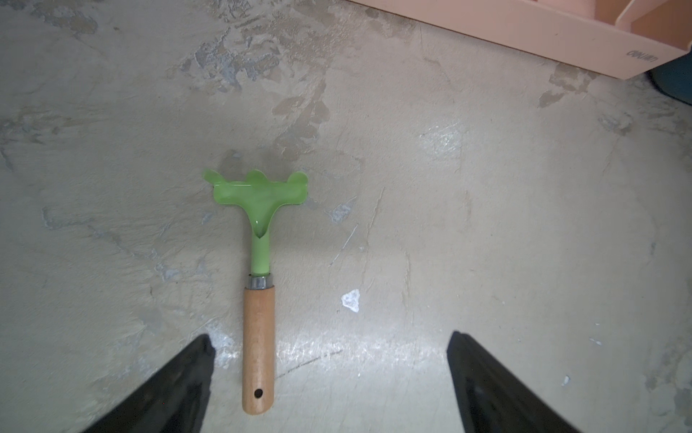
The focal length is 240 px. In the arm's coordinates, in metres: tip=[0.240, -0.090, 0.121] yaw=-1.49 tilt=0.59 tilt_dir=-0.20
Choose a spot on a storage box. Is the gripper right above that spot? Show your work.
Storage box: pixel (616, 38)
Spot straight below the gripper: (312, 289)
Gap right in the picture ~ 0.265 m
Gap up in the picture ~ 0.202 m
Picture right, in the arm's axes = (cos(yaw), sin(yaw)) = (cos(-1.49), sin(-1.49)) = (0.081, -0.997)
Picture up, in the arm's axes = (-sin(yaw), cos(yaw)) = (0.997, 0.081)
Move = gap right * picture right + gap up * picture up = 0.265 * (0.081, -0.997) + 0.202 * (0.997, 0.081) = (0.223, -0.248) m
Goal = tip + move = (0.240, -0.090) + (0.223, -0.248) = (0.463, -0.338) m
Length of the move = sqrt(0.223**2 + (-0.248)**2) = 0.334 m
Lined up (within 0.02 m)? 0.334 >= 0.02, so no
